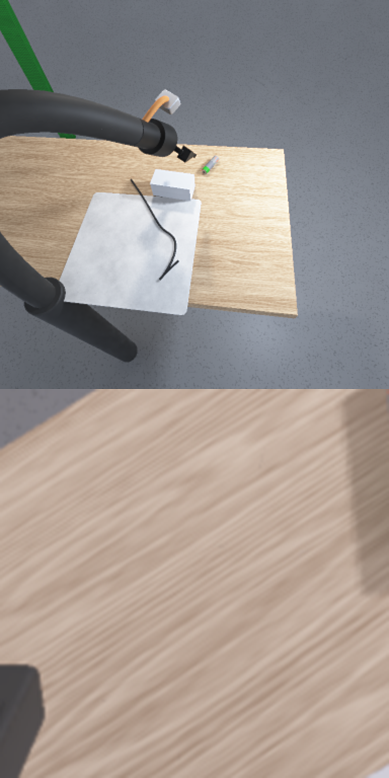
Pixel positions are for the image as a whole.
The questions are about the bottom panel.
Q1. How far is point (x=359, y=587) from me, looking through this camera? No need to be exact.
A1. around 29 cm

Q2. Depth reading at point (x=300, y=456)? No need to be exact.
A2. around 30 cm

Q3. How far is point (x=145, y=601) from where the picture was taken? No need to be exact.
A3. around 30 cm

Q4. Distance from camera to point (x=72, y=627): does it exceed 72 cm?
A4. no

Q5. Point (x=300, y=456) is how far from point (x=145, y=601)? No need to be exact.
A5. around 8 cm

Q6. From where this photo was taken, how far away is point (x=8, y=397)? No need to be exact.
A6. around 130 cm

